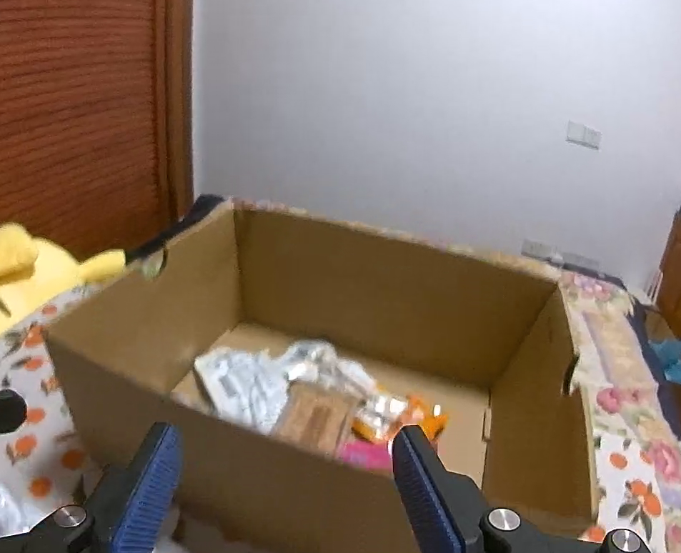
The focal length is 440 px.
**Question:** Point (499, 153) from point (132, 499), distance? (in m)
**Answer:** 2.05m

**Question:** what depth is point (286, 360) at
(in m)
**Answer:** 0.39m

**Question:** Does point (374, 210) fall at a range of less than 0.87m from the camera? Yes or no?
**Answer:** no

